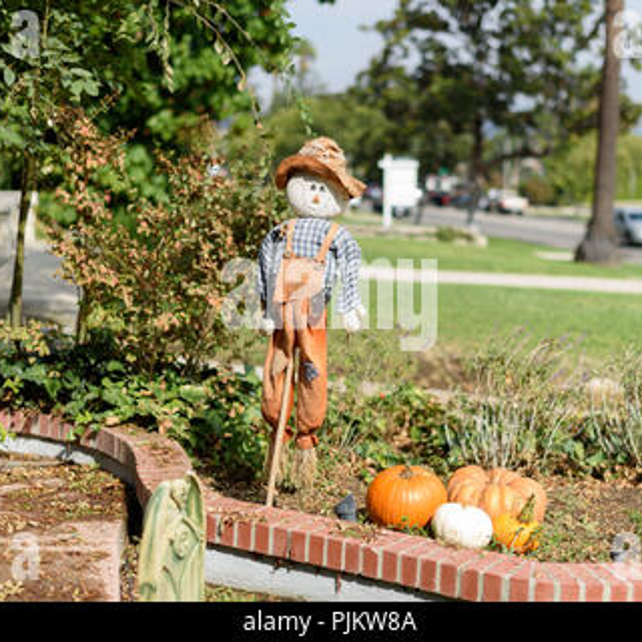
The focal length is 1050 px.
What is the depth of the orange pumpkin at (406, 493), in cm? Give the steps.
Edge pixels: (365, 497), (447, 497)
Real size ≈ 35.5 cm
Size in pixels = 447 - 365 = 82 px
Distance = focal length * real size / size in pixels = 1050 * 35.5 / 82 = 454.6 cm
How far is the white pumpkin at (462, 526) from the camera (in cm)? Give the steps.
Edge pixels: (431, 525), (492, 525)
Real size ≈ 25.0 cm
Size in pixels = 492 - 431 = 61 px
Distance = focal length * real size / size in pixels = 1050 * 25.0 / 61 = 430.3 cm
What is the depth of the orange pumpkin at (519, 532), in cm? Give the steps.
Edge pixels: (493, 533), (539, 533)
Real size ≈ 19.5 cm
Size in pixels = 539 - 493 = 46 px
Distance = focal length * real size / size in pixels = 1050 * 19.5 / 46 = 445.1 cm
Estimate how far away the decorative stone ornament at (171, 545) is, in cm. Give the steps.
Edge pixels: (171, 479), (170, 601)
Real size ≈ 36.1 cm
Size in pixels = sqrt((171 - 170)^2 + (601 - 479)^2) = 122 px
Distance = focal length * real size / size in pixels = 1050 * 36.1 / 122 = 310.7 cm
